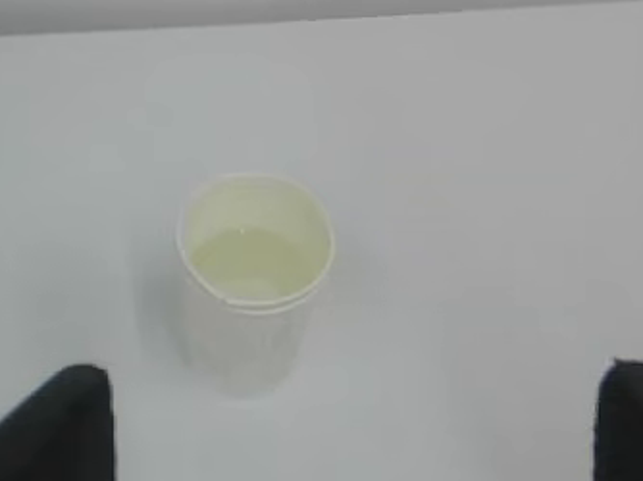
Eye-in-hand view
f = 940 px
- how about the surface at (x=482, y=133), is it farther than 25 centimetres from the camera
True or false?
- true
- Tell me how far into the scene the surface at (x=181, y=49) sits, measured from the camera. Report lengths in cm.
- 61.6 centimetres
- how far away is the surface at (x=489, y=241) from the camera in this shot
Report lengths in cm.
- 53.6 centimetres
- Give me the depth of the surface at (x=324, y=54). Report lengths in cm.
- 63.1 centimetres
